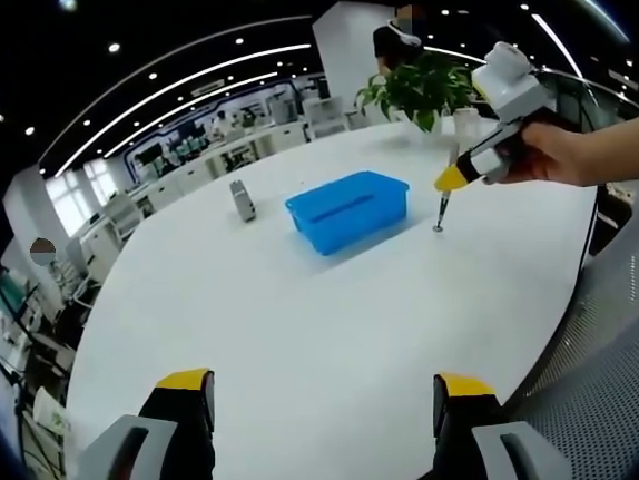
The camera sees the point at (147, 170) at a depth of 166 in.
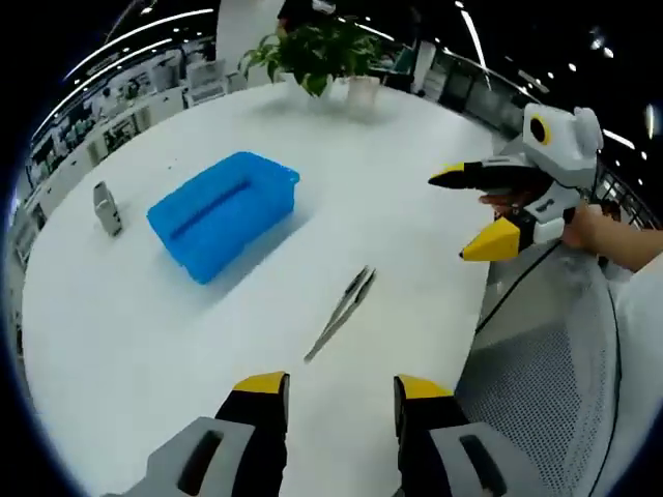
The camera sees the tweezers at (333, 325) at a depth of 8 in.
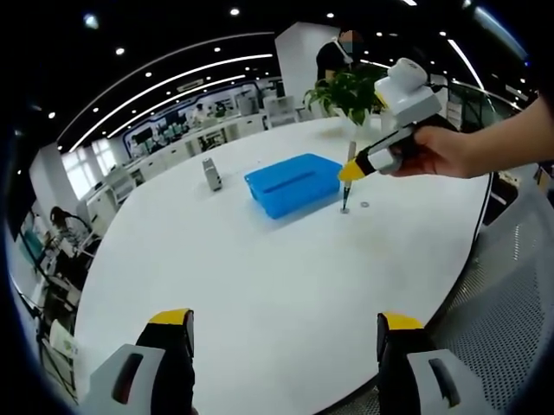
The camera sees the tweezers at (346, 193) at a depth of 11 in.
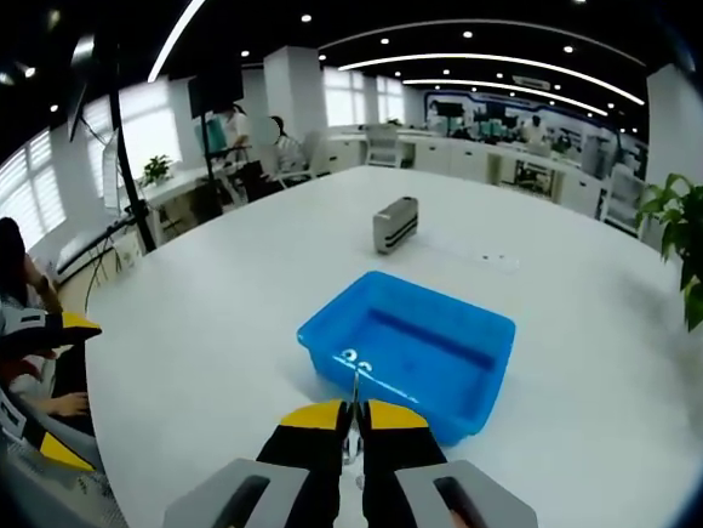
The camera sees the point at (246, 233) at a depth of 22 in.
